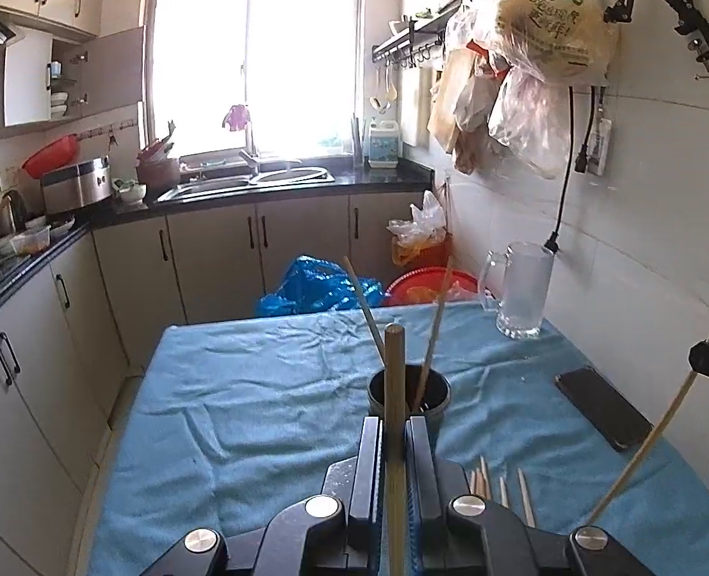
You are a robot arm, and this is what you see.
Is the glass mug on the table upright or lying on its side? The glass mug is standing upright.
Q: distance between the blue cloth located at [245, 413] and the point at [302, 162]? about 1.68 m
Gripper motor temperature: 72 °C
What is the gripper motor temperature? 72 °C
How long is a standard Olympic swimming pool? 50 metres
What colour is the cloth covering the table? Blue
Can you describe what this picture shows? A robot gripper holds a wooden stick over a table covered with a cloth, with a cup of sticks, a glass mug and a phone on it, in a kitchen with a sink under a bright window.
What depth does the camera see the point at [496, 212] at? about 1.09 m
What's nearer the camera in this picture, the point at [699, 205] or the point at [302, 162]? the point at [699, 205]
